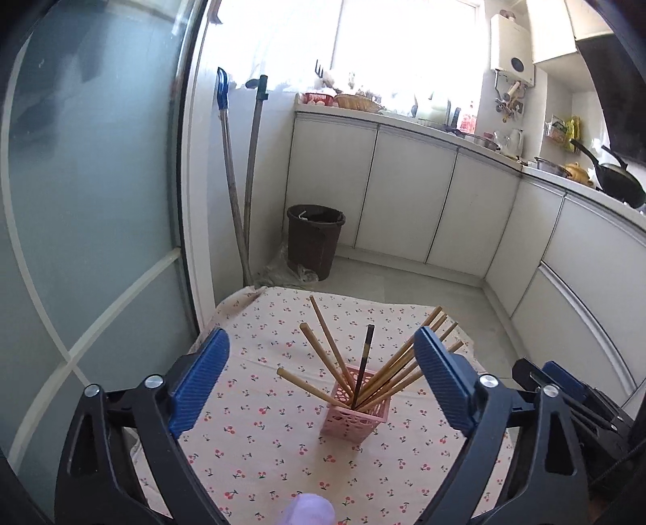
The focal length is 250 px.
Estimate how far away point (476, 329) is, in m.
0.98
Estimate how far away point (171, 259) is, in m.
0.34
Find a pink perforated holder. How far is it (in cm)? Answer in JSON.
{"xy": [351, 425], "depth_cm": 28.6}
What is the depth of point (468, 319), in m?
1.05
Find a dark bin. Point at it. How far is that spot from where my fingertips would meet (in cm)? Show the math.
Where the fingertips would meet: at (322, 328), depth: about 13.1 cm
Dark bin: at (315, 226), depth: about 100.1 cm
Forward = object depth - fingertip depth = 100.1 - 13.1 = 87.0 cm
Right of the fingertips: about -3.2 cm
Down from the fingertips: about -18.4 cm
Total distance = sqrt(forward^2 + right^2 + down^2) = sqrt(87.0^2 + (-3.2)^2 + (-18.4)^2) = 89.0 cm
